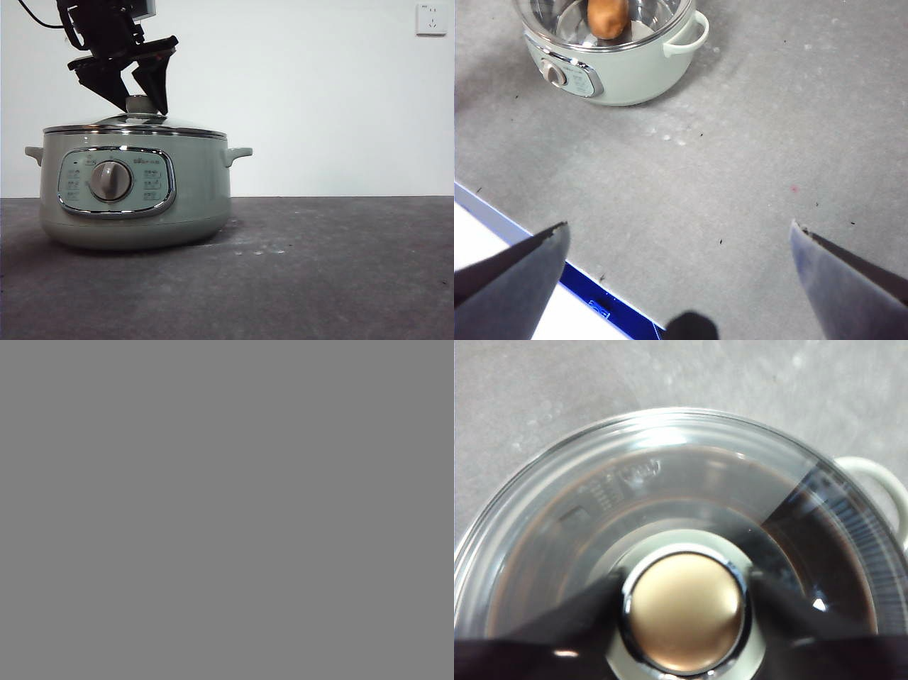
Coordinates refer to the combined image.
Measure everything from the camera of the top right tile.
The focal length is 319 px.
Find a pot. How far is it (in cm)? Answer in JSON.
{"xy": [632, 71], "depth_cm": 42.2}
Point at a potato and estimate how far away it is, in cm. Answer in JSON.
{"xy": [608, 18], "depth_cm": 44.2}
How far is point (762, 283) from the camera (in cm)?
41.7
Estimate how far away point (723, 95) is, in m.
0.524
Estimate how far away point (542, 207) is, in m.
0.449
